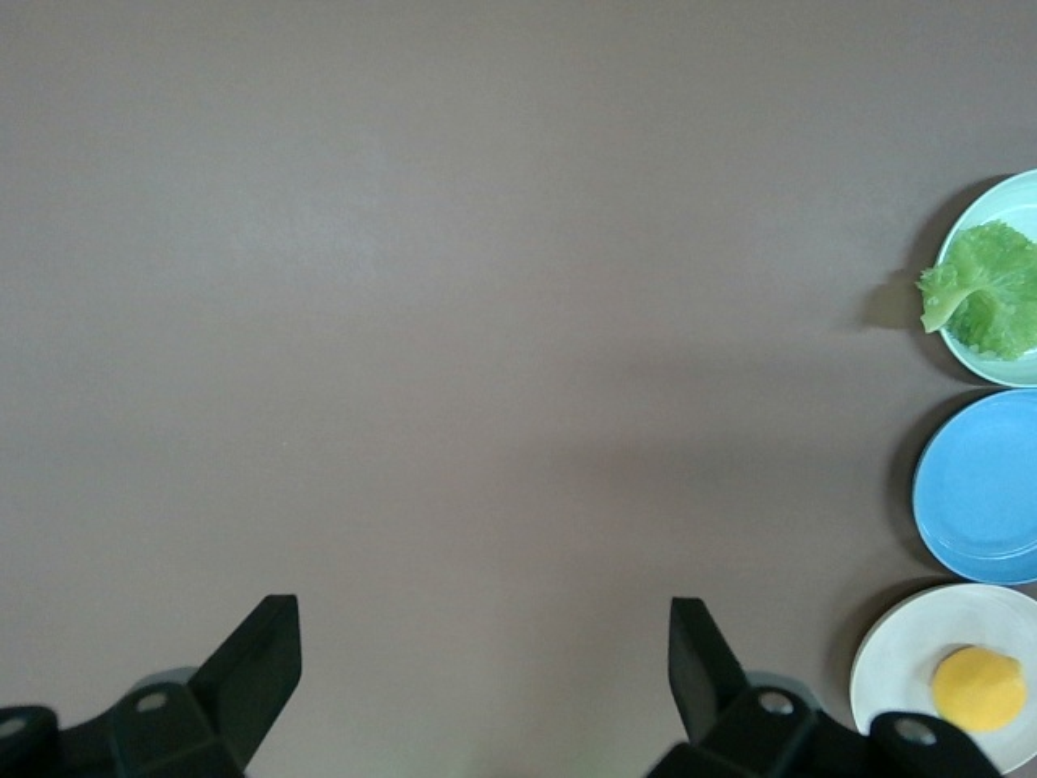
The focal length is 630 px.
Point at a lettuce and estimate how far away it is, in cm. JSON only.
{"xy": [990, 290], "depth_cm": 56.8}
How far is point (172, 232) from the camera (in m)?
0.591
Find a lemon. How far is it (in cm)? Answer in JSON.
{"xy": [979, 686], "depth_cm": 62.2}
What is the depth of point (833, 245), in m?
0.593
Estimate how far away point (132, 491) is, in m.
0.634
